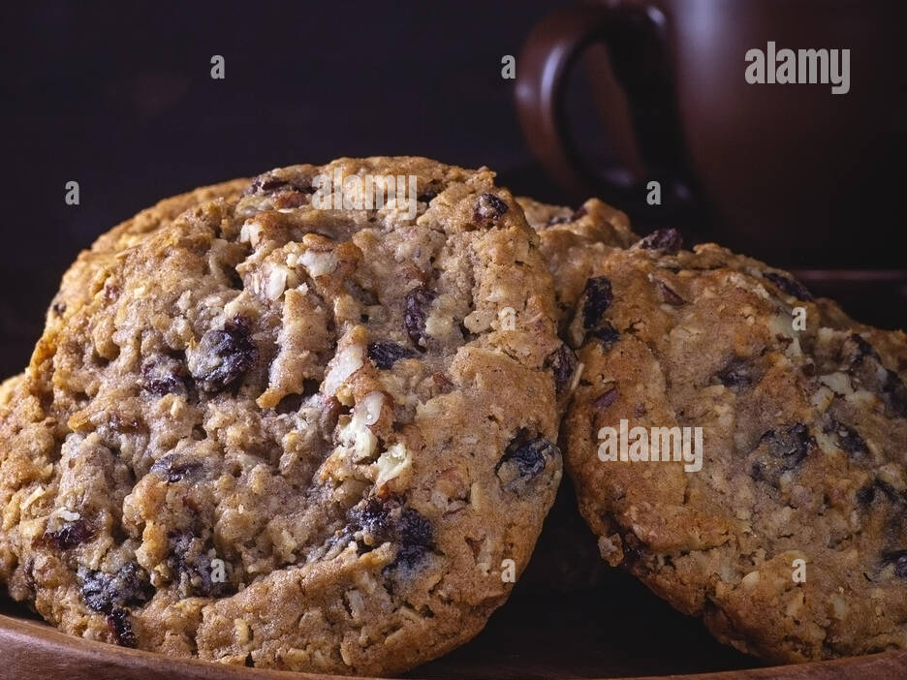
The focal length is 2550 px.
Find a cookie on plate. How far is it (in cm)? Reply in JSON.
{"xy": [295, 424], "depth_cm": 39.2}
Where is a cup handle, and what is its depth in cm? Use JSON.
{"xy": [637, 87], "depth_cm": 52.9}
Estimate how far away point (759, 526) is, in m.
0.388
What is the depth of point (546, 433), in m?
0.385
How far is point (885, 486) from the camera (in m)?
0.393
